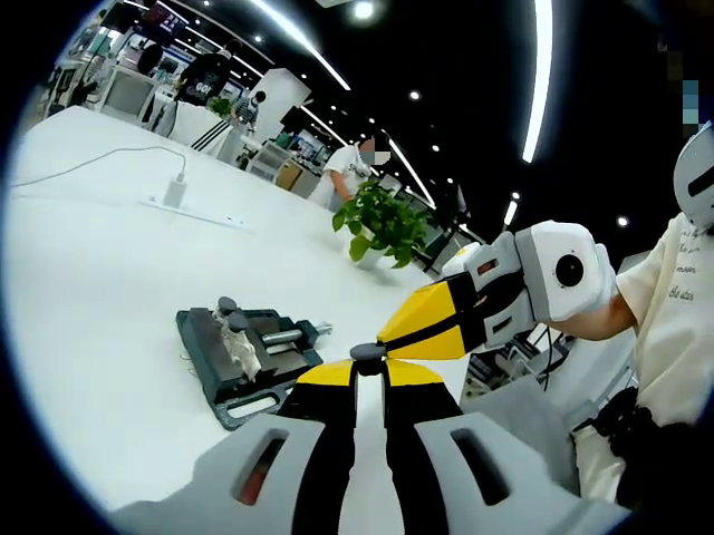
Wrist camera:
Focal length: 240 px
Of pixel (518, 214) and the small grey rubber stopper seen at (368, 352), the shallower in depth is the small grey rubber stopper seen at (368, 352).
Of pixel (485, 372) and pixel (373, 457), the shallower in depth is pixel (373, 457).
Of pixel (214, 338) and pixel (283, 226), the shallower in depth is pixel (214, 338).
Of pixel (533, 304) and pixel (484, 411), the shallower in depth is pixel (533, 304).
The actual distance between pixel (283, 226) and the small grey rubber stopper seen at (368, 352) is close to 0.629 metres.
